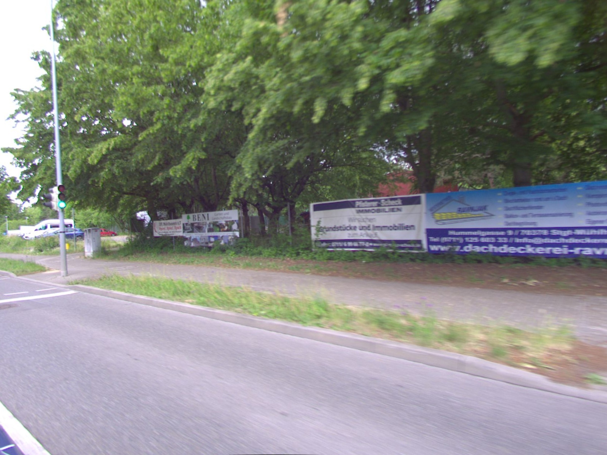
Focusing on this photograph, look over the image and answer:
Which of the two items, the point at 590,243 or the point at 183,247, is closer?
the point at 590,243

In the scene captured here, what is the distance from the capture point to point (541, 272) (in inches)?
328

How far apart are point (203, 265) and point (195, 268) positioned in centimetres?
53

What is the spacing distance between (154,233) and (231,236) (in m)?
6.21

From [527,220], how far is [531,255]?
30.7 inches

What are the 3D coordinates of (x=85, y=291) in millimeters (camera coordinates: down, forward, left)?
(1631, 9529, 5725)

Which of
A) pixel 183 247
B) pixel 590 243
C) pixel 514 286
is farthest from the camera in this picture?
pixel 183 247

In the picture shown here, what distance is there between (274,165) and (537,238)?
6.32m

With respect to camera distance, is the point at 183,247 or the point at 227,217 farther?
the point at 183,247

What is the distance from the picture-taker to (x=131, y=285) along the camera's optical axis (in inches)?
383

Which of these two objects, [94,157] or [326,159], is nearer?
[94,157]

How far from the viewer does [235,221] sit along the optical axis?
15.4 metres

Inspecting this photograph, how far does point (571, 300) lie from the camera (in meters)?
6.52

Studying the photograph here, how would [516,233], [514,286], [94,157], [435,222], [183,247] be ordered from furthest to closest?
[183,247] → [94,157] → [435,222] → [516,233] → [514,286]

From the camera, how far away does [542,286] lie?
7.54 meters

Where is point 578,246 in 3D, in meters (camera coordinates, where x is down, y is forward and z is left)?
(0.40, 8.62, -5.89)

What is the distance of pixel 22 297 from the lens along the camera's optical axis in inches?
367

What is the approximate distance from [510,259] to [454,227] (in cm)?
147

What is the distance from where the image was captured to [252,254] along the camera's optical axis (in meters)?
14.4

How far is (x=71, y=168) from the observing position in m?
13.8

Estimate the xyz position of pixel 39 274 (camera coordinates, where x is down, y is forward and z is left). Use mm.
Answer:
(1854, 14559, 10679)

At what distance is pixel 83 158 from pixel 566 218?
14679 millimetres

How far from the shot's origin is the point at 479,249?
32.2 ft
